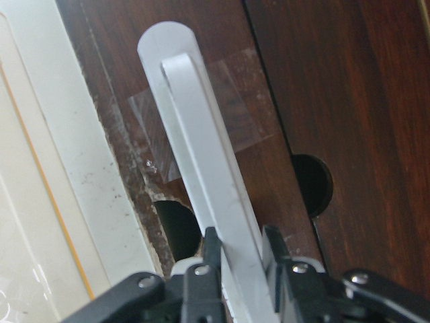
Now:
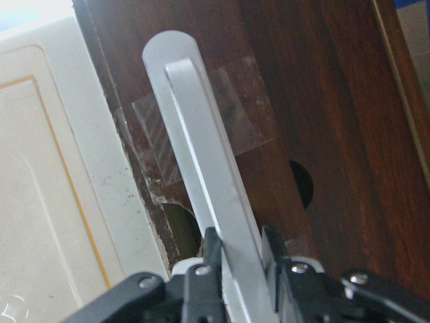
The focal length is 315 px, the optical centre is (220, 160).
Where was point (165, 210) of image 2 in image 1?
[158, 214]
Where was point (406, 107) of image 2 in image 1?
out of view
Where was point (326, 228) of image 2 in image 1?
[346, 233]
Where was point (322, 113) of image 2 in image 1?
[346, 99]
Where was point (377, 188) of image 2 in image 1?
[406, 188]
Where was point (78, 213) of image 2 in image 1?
[55, 217]
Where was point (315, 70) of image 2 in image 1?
[339, 46]
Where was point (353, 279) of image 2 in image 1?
on the gripper
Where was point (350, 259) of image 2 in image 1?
[372, 268]
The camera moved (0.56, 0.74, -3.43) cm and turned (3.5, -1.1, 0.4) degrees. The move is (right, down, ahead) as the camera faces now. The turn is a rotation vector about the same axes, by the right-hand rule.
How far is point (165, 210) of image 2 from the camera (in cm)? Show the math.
In image 1: (158, 214)
Lens distortion: small
With the camera's turn undone = (158, 214) rotated by (-3.5, 1.1, -0.4) degrees = (164, 234)
Shift in y = 234 − 210 = 24 px
Pixels from centre = 234 − 160 = 74 px
Depth = (focal length × move down − pixels from centre × move ahead) ÷ shift = (315 × 0.74 − 74 × (-3.43)) ÷ 24 = (233.1 − (-253.82)) ÷ 24 = 486.92 ÷ 24 = 20.3 cm
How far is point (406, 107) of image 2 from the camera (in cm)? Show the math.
In image 1: out of view, so can't triangulate
Estimated depth ≈ 21.8 cm
